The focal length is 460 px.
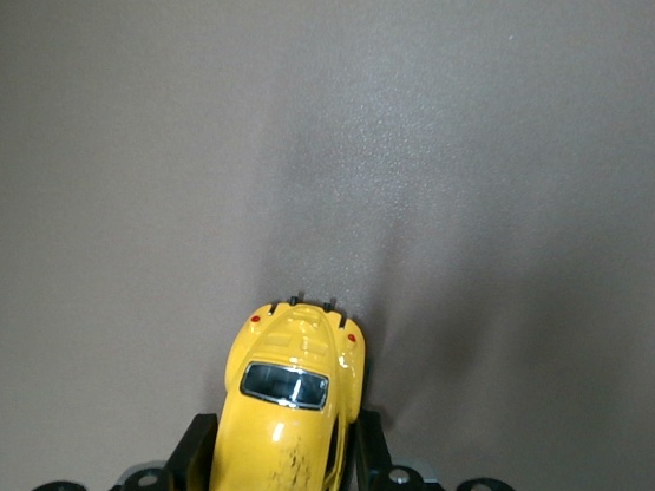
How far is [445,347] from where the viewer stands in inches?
6.21

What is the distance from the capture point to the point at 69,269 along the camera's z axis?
7.21 inches

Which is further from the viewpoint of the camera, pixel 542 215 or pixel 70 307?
pixel 70 307

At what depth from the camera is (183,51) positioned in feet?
0.57

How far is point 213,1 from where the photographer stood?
17.1cm

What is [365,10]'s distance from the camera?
16.1cm

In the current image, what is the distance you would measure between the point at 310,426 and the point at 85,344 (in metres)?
0.11

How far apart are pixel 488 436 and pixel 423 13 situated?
0.477 ft

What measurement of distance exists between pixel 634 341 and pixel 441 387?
0.06 meters

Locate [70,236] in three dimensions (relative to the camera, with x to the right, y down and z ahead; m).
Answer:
(-0.105, -0.004, 0.183)

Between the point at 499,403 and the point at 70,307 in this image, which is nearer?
the point at 499,403

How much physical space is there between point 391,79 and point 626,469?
15.1 centimetres

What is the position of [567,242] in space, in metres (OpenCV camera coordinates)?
(0.078, -0.001, 0.151)

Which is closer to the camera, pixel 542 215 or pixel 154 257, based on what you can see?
pixel 542 215

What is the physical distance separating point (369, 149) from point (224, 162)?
0.05 m

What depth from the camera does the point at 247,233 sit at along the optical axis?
17.0 cm

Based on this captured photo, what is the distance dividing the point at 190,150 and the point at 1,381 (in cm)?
13.1

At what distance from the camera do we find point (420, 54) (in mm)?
158

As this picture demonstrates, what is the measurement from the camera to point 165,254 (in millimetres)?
176

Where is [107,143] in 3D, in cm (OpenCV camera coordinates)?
(-8.7, -4.0, 17.9)

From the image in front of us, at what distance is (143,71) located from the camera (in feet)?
0.58
